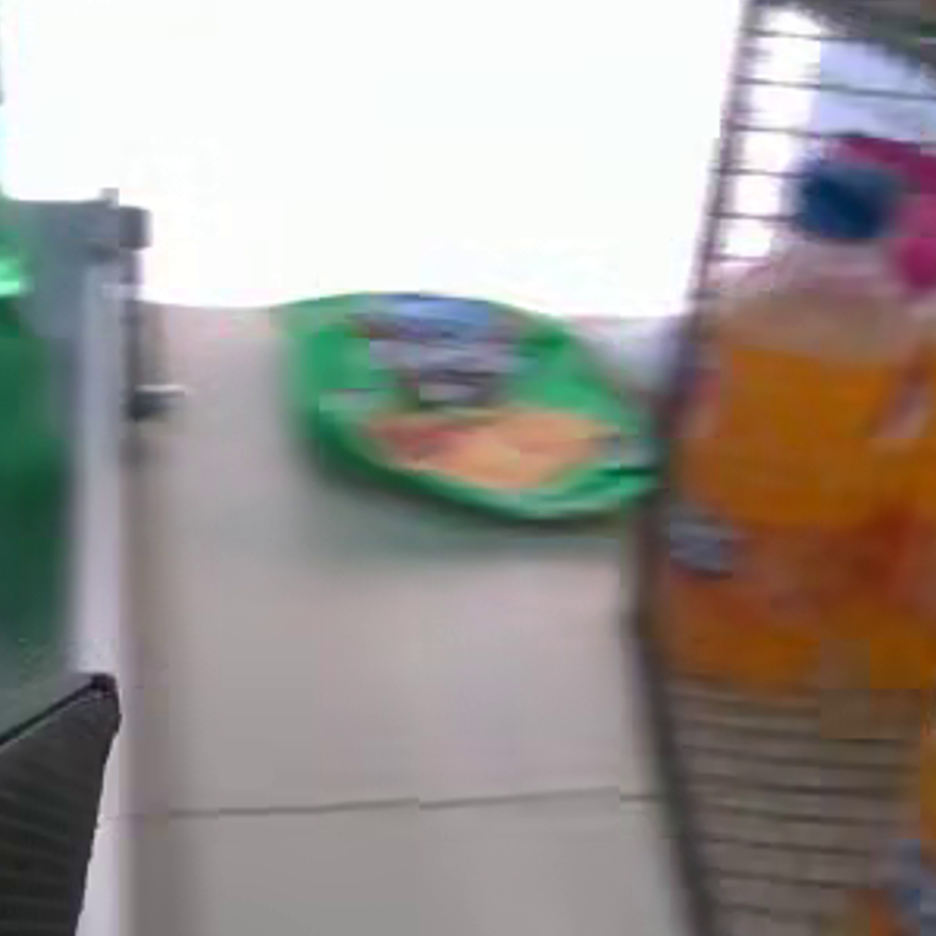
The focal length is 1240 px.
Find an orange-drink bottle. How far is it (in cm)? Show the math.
Location: (806, 352)
Opposite edges: (731, 681), (841, 163)
Apparent span = √((841 - 731)² + (681 - 163)²) = 530 px
Real span ≈ 15.5 cm
Distance = focal length · real span / apparent span = 1240 · 15.5 / 530 = 36.3 cm
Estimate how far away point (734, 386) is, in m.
0.34
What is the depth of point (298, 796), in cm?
34.5
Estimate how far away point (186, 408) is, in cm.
54.7
